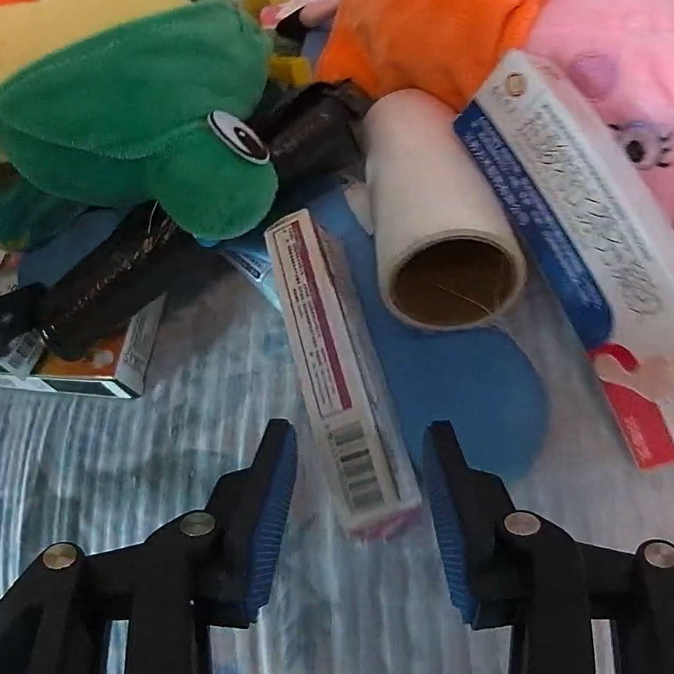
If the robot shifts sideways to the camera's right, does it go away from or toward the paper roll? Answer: toward
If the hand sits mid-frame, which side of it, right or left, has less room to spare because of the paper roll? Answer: right
